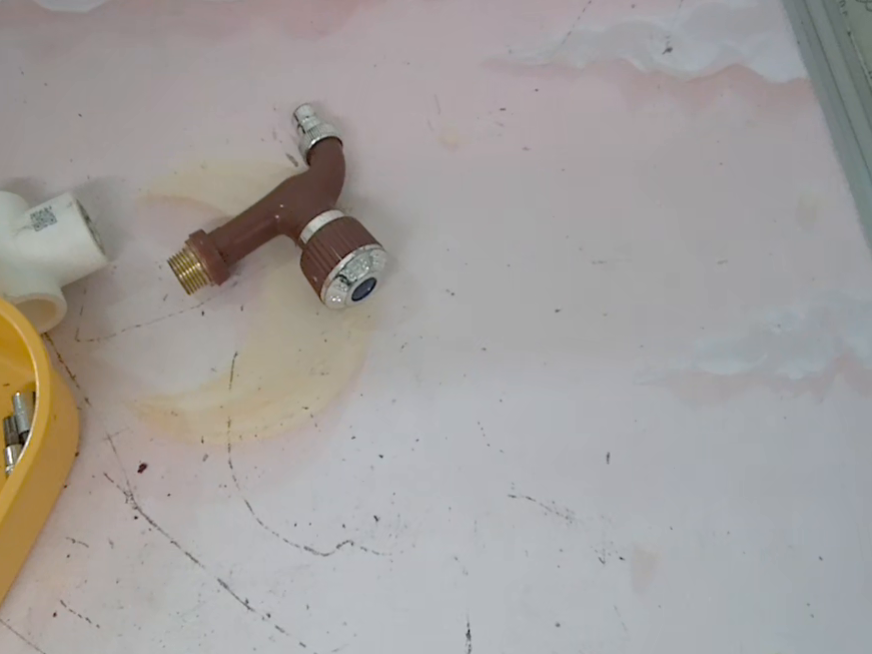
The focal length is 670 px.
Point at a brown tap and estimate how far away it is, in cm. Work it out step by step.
Location: (345, 262)
Opposite edges: (254, 203), (365, 297)
Size in the image = sqrt((365 - 254)^2 + (297 - 203)^2) = 145 px
Actual size ≈ 7.2 cm
Depth = focal length * actual size / size in the image = 670 * 7.2 / 145 = 33.3 cm
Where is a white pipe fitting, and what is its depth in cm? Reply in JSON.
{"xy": [31, 245], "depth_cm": 31.4}
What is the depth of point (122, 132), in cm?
37.5
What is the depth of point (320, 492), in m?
0.318
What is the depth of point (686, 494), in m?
0.321
